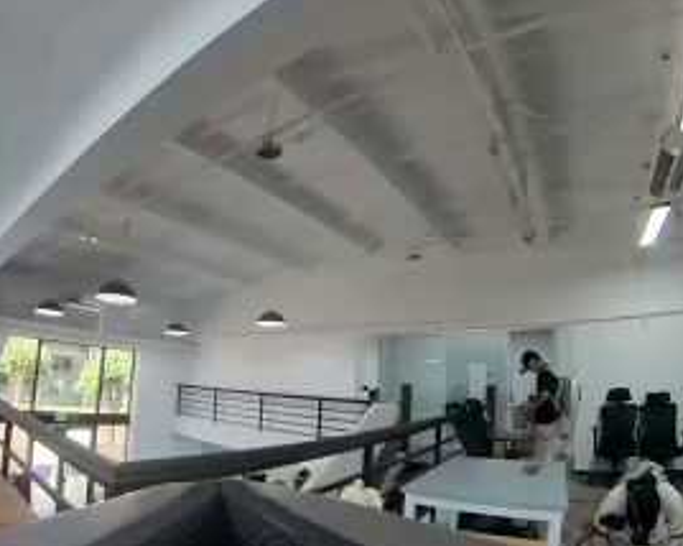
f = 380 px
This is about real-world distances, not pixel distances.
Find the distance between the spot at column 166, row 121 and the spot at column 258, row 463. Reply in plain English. The distance is about 1.30 meters.
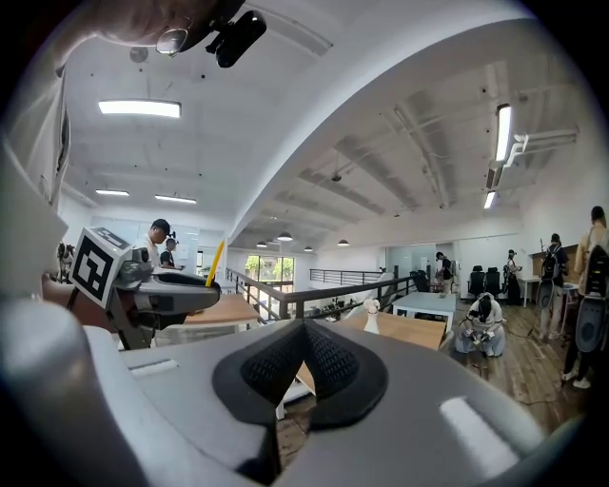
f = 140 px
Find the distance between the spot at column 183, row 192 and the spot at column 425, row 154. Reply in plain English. The distance is about 7.10 meters.
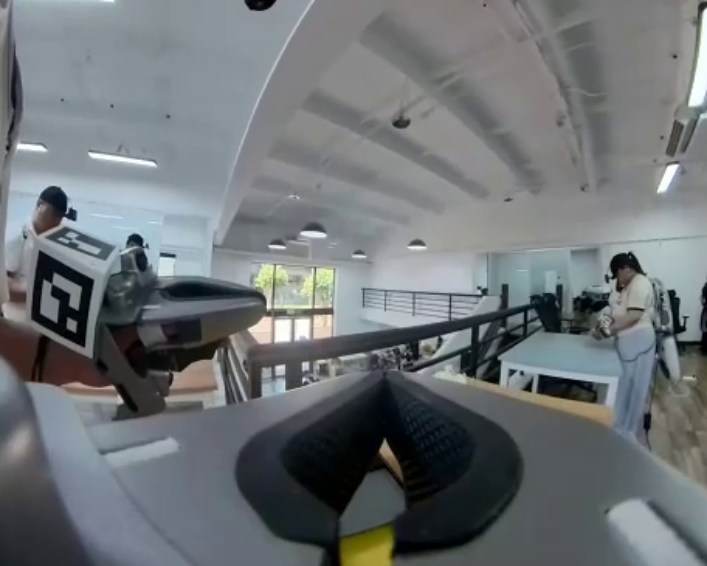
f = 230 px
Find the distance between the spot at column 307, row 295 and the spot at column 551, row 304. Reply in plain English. The distance is about 6.36 meters.
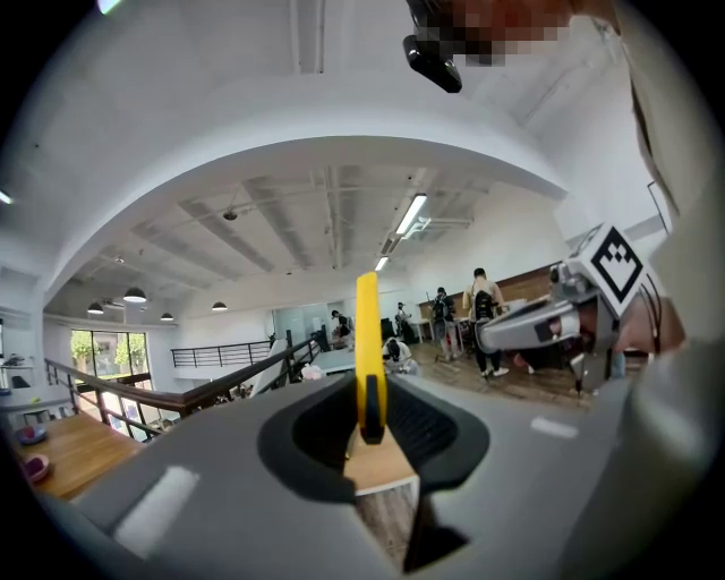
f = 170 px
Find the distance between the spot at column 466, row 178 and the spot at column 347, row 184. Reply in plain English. The distance is about 2.07 meters.
